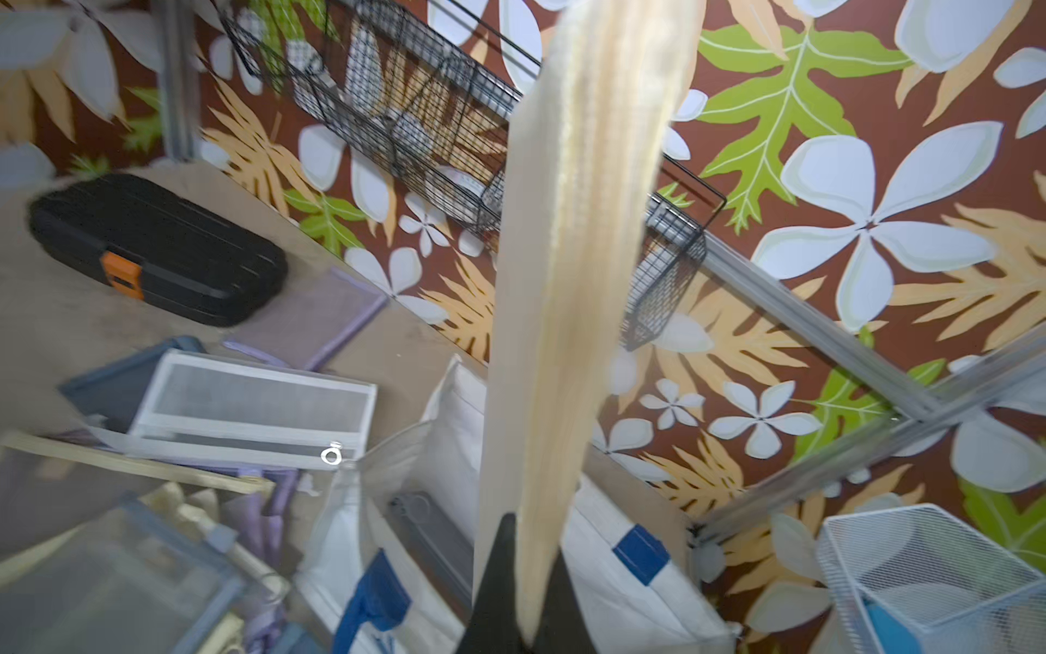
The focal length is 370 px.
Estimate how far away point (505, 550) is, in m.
0.079
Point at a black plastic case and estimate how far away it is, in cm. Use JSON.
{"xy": [114, 225], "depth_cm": 44.9}
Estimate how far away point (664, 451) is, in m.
0.661
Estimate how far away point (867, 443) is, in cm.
50.7
